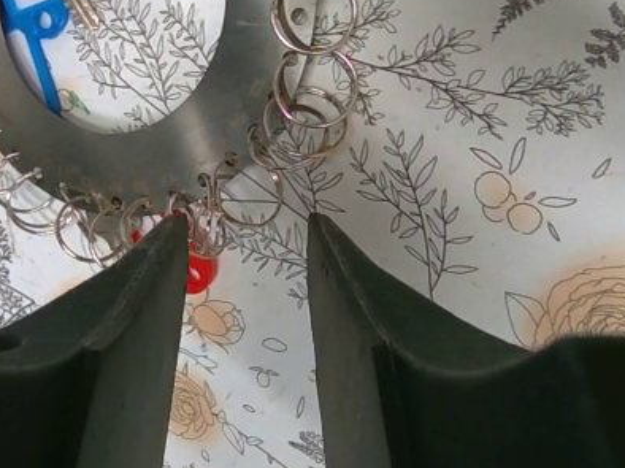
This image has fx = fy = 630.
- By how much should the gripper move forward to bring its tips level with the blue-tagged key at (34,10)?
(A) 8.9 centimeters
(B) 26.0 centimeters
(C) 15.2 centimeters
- (A) 8.9 centimeters
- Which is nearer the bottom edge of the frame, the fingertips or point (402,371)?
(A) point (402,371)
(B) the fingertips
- (A) point (402,371)
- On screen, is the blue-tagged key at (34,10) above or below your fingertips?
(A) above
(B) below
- (A) above
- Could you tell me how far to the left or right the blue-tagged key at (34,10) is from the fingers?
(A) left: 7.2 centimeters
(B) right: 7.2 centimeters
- (A) left: 7.2 centimeters
